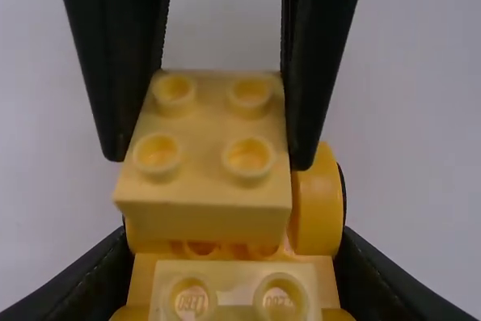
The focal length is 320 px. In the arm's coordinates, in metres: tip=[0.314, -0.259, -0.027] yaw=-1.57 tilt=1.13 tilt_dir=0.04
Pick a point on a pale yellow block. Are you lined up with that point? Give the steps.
Pale yellow block: pixel (236, 295)
Going straight down, the gripper lands at: (230, 244)
Offset right in the picture ≈ 0.003 m
Offset up in the picture ≈ -0.020 m
Picture right, in the arm's axes = (cos(yaw), sin(yaw)) = (cos(-1.57), sin(-1.57)) = (0.001, -1.000)
Picture up, in the arm's axes = (-sin(yaw), cos(yaw)) = (1.000, 0.001)
Move = offset right × picture right + offset up × picture up = 0.003 × (0.001, -1.000) + (-0.020) × (1.000, 0.001) = (-0.020, -0.003) m
New position = tip + move = (0.314, -0.259) + (-0.020, -0.003) = (0.294, -0.262) m
Length of the move = √((-0.020)² + (-0.003)²) = 0.02022 m
Lined up (within 0.02 m)? 0.02022 ≥ 0.02, so no
